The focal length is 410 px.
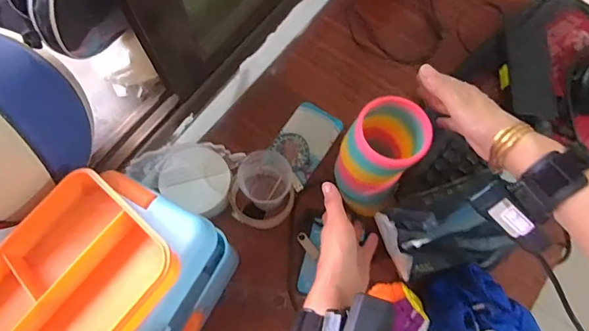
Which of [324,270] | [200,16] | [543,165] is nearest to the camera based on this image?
[543,165]

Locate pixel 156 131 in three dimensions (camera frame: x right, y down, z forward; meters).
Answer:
(-0.174, -0.043, 0.521)

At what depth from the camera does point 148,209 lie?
1.315 ft

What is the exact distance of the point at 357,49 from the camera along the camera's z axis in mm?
672

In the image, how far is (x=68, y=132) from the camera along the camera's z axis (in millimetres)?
429

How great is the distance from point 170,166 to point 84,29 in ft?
0.637

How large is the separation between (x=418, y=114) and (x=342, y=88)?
213 mm

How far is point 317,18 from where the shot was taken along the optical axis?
692mm

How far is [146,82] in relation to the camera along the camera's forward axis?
563 millimetres

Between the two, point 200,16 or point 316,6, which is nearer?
point 200,16

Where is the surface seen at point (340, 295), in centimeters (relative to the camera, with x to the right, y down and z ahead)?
(4.1, 11.7, 37.4)

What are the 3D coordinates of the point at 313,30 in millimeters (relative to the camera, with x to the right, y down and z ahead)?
(31, -225, 689)

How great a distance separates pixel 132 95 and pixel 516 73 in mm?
518

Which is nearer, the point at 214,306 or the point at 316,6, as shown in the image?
the point at 214,306

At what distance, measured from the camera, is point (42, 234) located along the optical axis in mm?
397

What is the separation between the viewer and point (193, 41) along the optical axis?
47.2 cm

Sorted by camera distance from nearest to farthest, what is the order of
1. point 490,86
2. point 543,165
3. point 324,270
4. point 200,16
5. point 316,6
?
point 543,165, point 324,270, point 200,16, point 490,86, point 316,6

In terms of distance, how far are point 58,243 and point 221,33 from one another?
0.311 m

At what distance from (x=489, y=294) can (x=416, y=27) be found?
419 millimetres

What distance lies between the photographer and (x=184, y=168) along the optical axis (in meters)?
0.550

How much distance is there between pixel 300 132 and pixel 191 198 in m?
0.182

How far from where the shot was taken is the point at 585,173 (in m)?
0.325

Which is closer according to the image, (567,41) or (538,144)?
(538,144)
